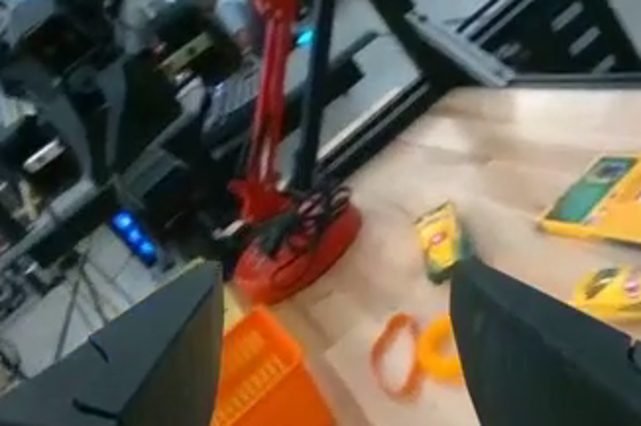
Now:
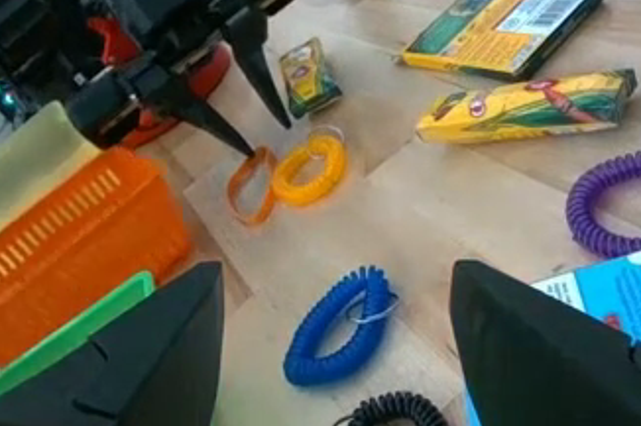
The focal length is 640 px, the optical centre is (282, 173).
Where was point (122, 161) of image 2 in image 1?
[265, 321]
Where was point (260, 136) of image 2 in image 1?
[399, 301]
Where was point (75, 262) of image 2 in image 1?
out of view
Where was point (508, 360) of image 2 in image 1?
on the gripper
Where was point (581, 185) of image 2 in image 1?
out of view
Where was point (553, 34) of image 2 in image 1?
out of view
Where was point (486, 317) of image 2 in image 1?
on the gripper
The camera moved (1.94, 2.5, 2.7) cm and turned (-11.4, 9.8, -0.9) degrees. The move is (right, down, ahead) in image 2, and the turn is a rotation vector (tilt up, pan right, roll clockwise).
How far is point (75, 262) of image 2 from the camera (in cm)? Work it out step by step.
Same point in image 1: out of view, so can't triangulate
Depth by eye ≈ 35.6 cm
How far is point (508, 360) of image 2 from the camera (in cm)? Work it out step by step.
Same point in image 1: it moves with the camera, so can't triangulate
Depth by eye ≈ 8.6 cm
